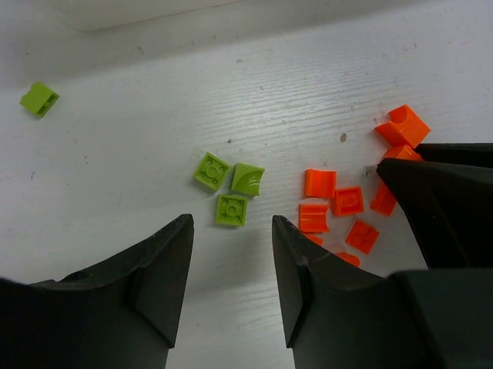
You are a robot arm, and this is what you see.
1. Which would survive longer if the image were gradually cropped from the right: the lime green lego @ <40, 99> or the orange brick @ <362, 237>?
the lime green lego
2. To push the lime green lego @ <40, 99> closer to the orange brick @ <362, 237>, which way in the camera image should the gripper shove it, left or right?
right
